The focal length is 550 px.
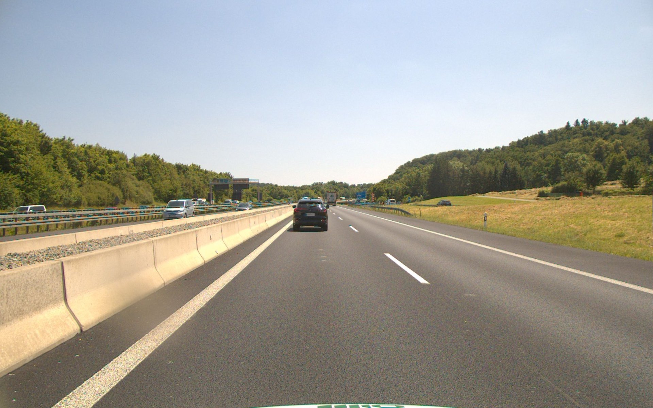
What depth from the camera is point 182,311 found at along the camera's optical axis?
7581 mm

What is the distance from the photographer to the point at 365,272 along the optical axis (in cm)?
1181

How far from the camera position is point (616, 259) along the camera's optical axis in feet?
49.3

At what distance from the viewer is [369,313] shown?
297 inches

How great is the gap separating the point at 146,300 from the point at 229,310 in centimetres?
151

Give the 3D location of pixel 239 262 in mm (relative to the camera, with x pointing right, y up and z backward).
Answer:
(-2267, -1461, -13538)

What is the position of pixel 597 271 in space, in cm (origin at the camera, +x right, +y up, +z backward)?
(598, -151, -1237)

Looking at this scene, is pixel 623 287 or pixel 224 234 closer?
pixel 623 287

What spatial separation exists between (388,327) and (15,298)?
13.3 feet

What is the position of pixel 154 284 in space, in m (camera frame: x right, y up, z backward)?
(-2.94, -1.33, -9.11)

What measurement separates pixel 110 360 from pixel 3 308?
3.44 ft

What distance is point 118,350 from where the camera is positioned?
5.50 m

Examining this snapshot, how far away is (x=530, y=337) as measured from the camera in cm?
625

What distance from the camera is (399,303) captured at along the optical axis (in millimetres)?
8310

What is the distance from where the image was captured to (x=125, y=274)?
8.18m

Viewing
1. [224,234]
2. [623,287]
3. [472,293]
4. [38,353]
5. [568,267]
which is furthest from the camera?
[224,234]

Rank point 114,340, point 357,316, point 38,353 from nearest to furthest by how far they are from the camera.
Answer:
point 38,353, point 114,340, point 357,316

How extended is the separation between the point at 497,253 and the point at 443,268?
446 centimetres

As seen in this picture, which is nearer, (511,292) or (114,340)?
(114,340)

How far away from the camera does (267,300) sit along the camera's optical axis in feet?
28.0

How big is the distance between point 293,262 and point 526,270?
217 inches

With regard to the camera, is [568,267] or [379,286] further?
[568,267]

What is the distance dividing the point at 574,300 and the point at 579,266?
514 cm
